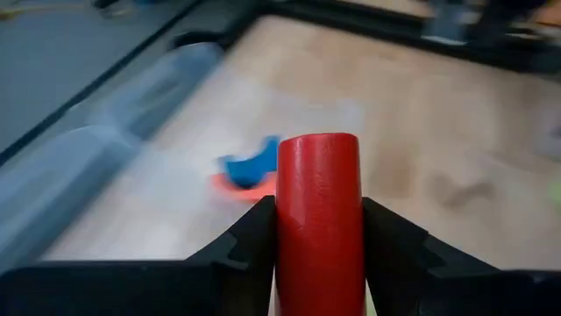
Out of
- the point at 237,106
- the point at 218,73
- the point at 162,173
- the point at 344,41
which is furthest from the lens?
the point at 344,41

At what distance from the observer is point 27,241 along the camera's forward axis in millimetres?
225

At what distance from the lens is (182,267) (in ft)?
0.118

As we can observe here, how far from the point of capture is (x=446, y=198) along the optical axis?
292 millimetres

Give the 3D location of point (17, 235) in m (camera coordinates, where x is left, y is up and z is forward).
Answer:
(0.202, -0.057, 0.214)

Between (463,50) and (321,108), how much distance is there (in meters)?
0.265

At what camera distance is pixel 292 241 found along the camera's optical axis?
0.278 ft

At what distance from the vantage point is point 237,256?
0.202ft

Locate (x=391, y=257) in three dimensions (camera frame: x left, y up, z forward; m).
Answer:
(-0.028, -0.025, 0.073)

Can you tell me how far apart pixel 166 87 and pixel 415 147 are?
0.285 meters

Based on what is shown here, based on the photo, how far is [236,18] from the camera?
1.493 ft

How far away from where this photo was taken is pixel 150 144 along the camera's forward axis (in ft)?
1.036

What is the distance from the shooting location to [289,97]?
14.78 inches

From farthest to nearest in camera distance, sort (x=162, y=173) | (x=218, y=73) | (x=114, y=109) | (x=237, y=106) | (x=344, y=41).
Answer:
(x=344, y=41)
(x=218, y=73)
(x=237, y=106)
(x=162, y=173)
(x=114, y=109)

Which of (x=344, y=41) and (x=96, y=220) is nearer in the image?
(x=96, y=220)

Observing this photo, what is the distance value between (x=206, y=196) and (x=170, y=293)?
0.831ft

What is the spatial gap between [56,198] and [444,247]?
280 mm

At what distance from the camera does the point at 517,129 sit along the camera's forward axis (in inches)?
14.11

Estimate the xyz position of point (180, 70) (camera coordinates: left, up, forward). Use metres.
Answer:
(0.108, 0.095, 0.297)

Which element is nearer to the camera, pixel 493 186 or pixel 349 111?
pixel 493 186

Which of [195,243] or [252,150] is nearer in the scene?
[195,243]

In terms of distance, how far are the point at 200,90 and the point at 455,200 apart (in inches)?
12.86

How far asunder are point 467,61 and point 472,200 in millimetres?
271
